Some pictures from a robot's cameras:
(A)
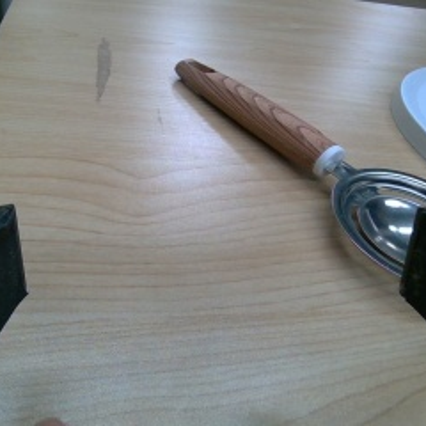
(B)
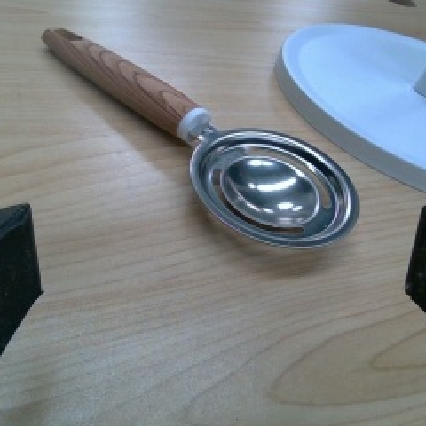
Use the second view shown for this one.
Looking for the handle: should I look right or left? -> left
